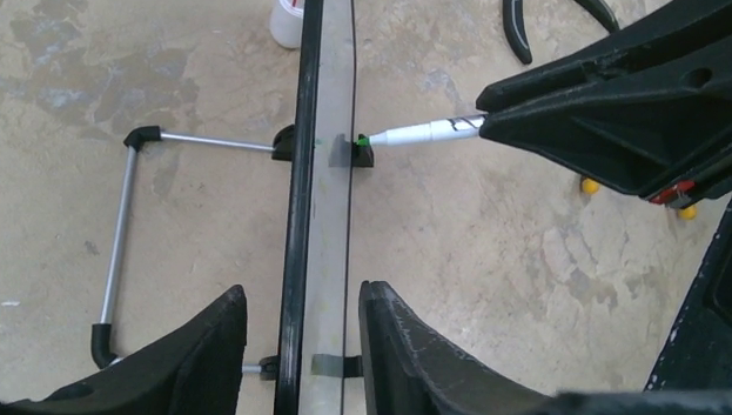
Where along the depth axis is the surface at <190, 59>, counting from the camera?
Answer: 36.6 cm
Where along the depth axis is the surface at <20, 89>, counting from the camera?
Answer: 32.2 cm
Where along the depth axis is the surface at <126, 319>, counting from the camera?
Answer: 30.1 cm
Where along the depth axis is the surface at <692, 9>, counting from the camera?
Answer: 20.0 cm
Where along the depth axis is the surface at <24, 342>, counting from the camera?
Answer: 28.0 cm
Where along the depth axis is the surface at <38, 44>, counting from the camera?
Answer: 33.5 cm
